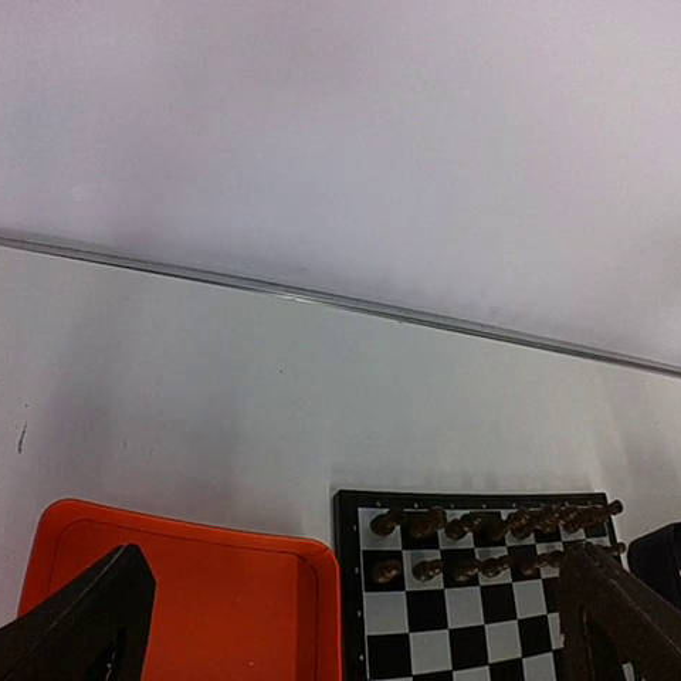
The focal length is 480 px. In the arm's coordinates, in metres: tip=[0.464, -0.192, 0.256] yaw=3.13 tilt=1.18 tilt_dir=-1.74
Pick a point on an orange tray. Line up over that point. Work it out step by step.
Orange tray: pixel (246, 609)
Going straight down, the gripper lands at: (220, 639)
Gap right in the picture ≈ 0.015 m
Gap up in the picture ≈ 0.023 m
Picture right, in the arm's axes = (cos(yaw), sin(yaw)) = (cos(3.13), sin(3.13)) = (-1.000, 0.012)
Picture up, in the arm's axes = (-sin(yaw), cos(yaw)) = (-0.012, -1.000)
Move = gap right × picture right + gap up × picture up = 0.015 × (-1.000, 0.012) + 0.023 × (-0.012, -1.000) = (-0.015, -0.023) m
Target = tip + move = (0.464, -0.192) + (-0.015, -0.023) = (0.449, -0.215) m
Length of the move = √((-0.015)² + (-0.023)²) = 0.027 m
Lined up to begin with (within 0.02 m)? 0.027 ≥ 0.02, so no
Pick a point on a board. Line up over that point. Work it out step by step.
Board: pixel (485, 627)
Going straight down, the gripper lands at: (220, 639)
Gap right in the picture ≈ 0.192 m
Gap up in the picture ≈ 0.013 m
Picture right, in the arm's axes = (cos(yaw), sin(yaw)) = (cos(3.13), sin(3.13)) = (-1.000, 0.012)
Picture up, in the arm's axes = (-sin(yaw), cos(yaw)) = (-0.012, -1.000)
Move = gap right × picture right + gap up × picture up = 0.192 × (-1.000, 0.012) + 0.013 × (-0.012, -1.000) = (-0.192, -0.011) m
Target = tip + move = (0.464, -0.192) + (-0.192, -0.011) = (0.272, -0.203) m
Length of the move = √((-0.192)² + (-0.011)²) = 0.192 m
Lined up to begin with (within 0.02 m)? 0.192 ≥ 0.02, so no
